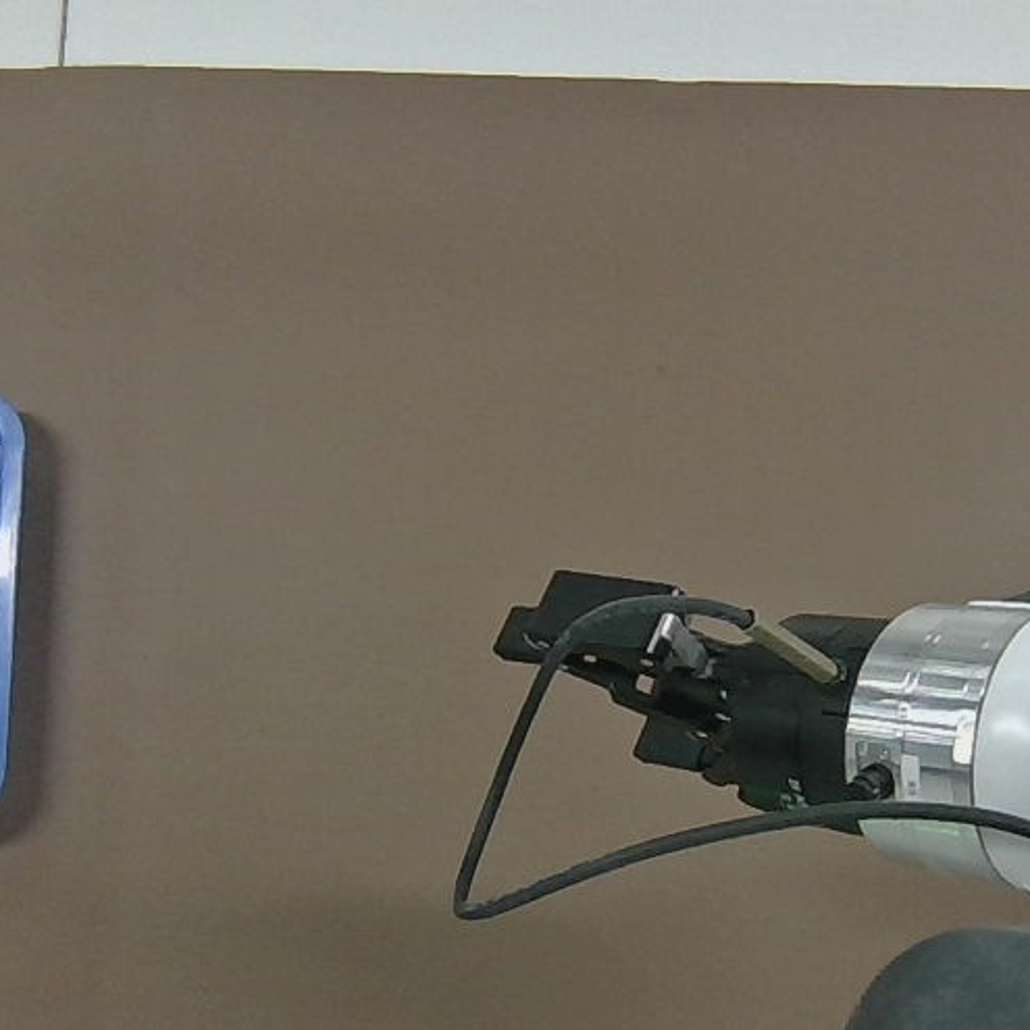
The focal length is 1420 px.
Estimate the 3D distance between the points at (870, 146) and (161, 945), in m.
0.671
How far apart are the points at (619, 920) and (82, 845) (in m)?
0.325
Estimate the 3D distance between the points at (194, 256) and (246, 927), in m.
0.426
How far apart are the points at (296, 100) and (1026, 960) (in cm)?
79.4
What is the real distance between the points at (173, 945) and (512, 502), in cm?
33.7
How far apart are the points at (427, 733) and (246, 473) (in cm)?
20.1
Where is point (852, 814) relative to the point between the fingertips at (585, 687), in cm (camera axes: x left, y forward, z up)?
-9.5, -12.5, -3.8
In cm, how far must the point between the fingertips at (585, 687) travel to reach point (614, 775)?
27.4
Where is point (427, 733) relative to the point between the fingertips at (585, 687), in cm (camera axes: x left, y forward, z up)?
11.0, 26.9, -3.8
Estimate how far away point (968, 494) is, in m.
0.897
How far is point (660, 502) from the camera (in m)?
0.894
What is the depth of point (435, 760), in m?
0.866
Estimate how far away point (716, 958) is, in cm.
85.3
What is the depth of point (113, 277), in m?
0.908
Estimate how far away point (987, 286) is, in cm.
92.4
